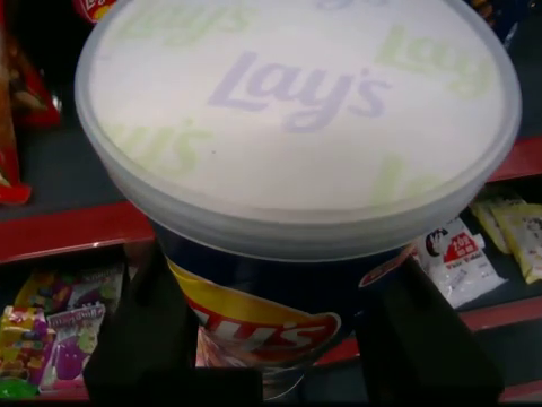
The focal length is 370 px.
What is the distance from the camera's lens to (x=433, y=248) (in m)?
0.74

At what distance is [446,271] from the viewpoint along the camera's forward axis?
2.380ft

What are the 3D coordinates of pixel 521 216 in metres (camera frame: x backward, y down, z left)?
(-0.835, 0.028, -0.539)

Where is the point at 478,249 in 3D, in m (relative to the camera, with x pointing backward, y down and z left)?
(-0.755, 0.090, -0.407)

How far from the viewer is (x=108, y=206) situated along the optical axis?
12.28 inches

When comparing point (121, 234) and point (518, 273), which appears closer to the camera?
point (121, 234)

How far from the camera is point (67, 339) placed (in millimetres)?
618

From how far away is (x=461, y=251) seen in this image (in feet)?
2.45

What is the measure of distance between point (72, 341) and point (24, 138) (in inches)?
15.30

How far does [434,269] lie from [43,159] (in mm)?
676

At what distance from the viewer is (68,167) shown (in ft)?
1.17

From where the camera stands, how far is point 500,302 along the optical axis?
713 mm

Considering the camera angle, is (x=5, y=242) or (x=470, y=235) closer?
(x=5, y=242)

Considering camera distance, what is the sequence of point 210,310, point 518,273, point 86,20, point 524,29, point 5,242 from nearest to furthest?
point 210,310 < point 5,242 < point 86,20 < point 524,29 < point 518,273

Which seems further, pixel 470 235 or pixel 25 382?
pixel 470 235

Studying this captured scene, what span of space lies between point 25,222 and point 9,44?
23.2 cm

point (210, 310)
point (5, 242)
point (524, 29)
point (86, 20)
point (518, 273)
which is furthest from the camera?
point (518, 273)

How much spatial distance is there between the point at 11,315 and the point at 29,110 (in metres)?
0.45

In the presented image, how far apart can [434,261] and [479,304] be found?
0.350 ft

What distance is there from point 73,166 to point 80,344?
1.334ft

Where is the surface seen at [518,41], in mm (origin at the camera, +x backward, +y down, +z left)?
(-541, -226, -344)

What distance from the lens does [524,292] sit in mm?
729

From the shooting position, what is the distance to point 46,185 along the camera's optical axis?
335 mm
